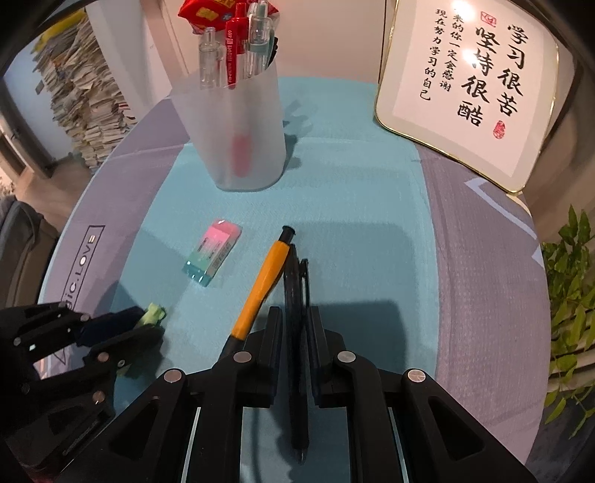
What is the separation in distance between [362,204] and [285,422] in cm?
16.0

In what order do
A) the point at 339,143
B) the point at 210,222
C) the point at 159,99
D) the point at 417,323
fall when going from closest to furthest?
the point at 417,323, the point at 210,222, the point at 339,143, the point at 159,99

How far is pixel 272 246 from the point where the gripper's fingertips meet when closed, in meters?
0.049

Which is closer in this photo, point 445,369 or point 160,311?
point 445,369

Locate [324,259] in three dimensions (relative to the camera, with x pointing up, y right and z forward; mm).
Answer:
(-4, 19, 150)

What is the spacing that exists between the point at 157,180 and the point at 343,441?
0.907 ft

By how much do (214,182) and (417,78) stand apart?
224mm

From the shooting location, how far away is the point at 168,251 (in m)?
0.163

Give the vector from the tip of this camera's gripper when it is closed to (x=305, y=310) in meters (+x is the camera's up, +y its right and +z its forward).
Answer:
(0.002, 0.005, 0.007)

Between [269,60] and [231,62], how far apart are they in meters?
0.027

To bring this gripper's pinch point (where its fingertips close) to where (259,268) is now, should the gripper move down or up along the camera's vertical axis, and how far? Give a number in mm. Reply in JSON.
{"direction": "up", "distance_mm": 26}

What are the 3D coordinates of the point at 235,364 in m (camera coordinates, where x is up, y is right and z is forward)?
(-0.040, -0.021, 0.073)

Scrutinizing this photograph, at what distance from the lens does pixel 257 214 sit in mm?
170

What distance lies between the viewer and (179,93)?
9.9 cm

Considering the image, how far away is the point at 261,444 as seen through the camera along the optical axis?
101 millimetres

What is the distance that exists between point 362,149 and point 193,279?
7.23 inches

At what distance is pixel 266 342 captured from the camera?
0.290 ft

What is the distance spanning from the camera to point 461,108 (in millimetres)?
147

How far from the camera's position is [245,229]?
0.543 feet

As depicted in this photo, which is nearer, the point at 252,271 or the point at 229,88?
the point at 229,88

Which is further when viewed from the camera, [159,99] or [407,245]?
[159,99]

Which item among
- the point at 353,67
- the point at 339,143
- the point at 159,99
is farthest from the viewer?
the point at 159,99

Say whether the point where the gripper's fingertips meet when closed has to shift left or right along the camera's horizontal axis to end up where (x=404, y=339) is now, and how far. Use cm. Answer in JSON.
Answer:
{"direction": "right", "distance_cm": 6.6}

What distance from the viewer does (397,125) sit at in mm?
195

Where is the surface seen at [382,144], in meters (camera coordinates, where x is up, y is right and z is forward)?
(0.108, 0.086, 0.197)

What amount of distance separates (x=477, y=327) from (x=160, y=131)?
41.2 centimetres

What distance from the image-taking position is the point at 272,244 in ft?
0.520
